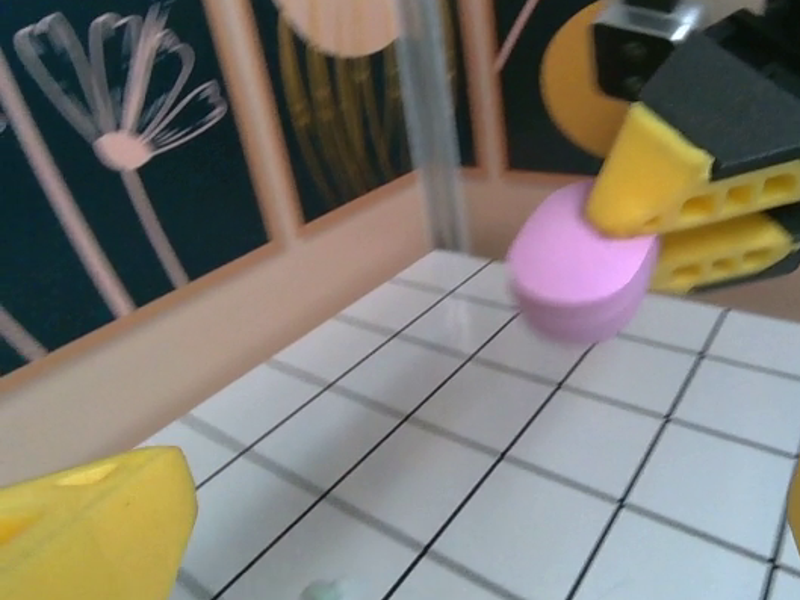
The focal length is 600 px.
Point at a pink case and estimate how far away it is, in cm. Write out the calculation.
Pixel: (579, 263)
Endpoints: (525, 224), (633, 314)
Size in the image = sqrt((633 - 525)^2 + (314 - 224)^2) = 141 px
True size: about 4.4 cm
Depth = focal length * true size / size in the image = 600 * 4.4 / 141 = 18.7 cm
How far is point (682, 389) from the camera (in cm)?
52.8
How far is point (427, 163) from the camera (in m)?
0.83
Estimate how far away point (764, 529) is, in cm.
39.1
